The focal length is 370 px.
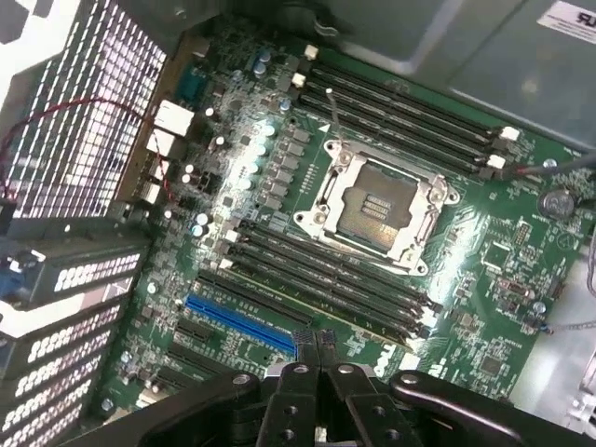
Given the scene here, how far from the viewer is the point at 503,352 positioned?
26.5 centimetres

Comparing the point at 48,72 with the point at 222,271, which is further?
the point at 222,271

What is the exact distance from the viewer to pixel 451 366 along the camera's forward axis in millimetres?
268

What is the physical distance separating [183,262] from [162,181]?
63 millimetres

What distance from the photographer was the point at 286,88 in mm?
262

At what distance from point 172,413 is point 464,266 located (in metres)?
0.236

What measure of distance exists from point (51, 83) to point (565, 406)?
0.377 m

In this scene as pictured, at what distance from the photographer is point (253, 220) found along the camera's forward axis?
27.3 cm

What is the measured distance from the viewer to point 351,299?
26.8 centimetres

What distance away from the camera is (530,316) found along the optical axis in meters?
0.263

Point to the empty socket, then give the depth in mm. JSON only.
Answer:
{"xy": [378, 200], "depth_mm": 265}

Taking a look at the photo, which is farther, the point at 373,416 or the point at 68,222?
the point at 68,222

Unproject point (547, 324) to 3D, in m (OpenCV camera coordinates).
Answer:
(0.181, 0.070, 0.263)

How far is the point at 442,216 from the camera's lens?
0.264m

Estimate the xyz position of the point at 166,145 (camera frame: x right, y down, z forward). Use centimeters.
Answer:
(-8.9, -5.6, 24.8)

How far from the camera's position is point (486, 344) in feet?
0.873

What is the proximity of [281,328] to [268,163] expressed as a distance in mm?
123

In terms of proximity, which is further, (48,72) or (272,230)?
(272,230)
